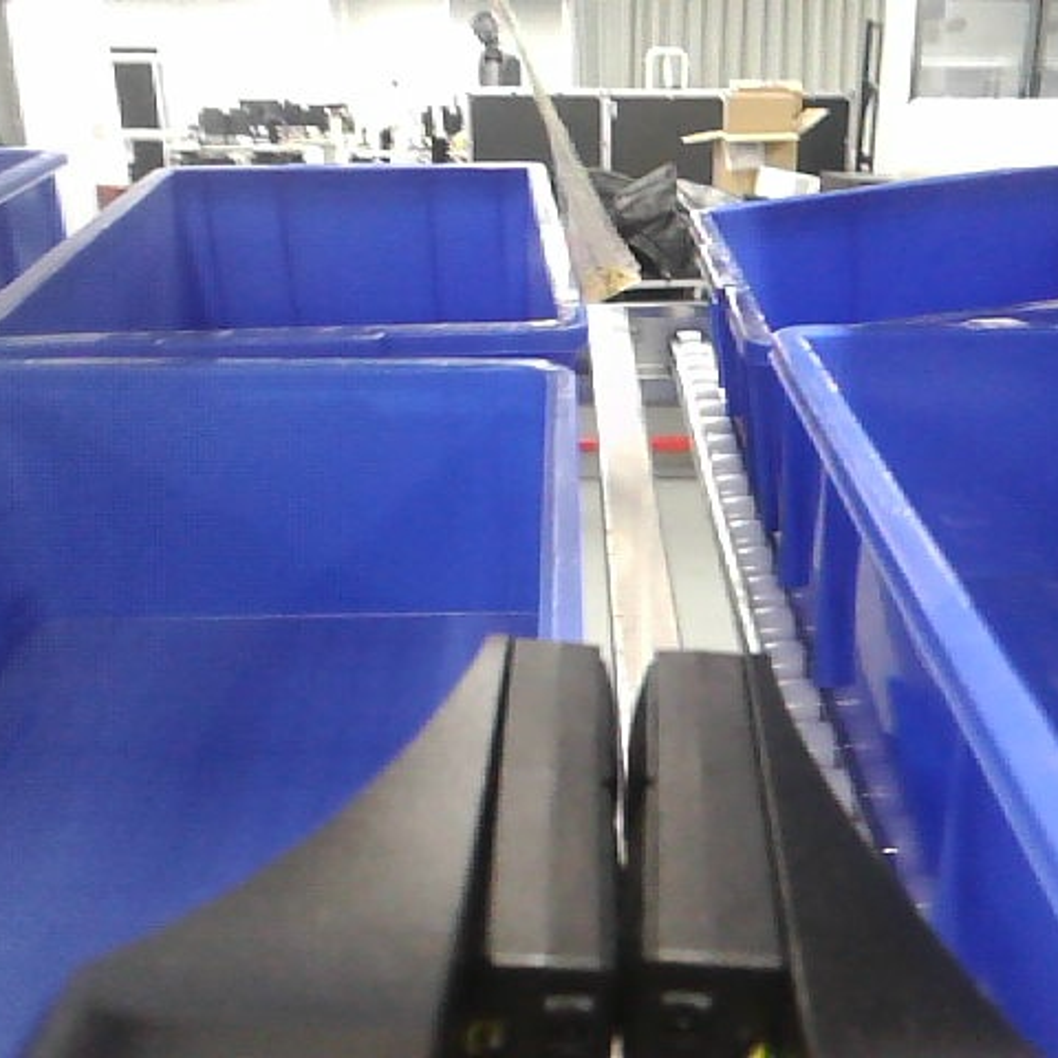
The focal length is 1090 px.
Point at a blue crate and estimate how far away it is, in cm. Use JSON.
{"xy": [287, 258], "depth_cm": 103.8}
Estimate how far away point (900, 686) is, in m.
0.483
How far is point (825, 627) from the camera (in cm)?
58.6
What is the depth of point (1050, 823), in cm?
28.6
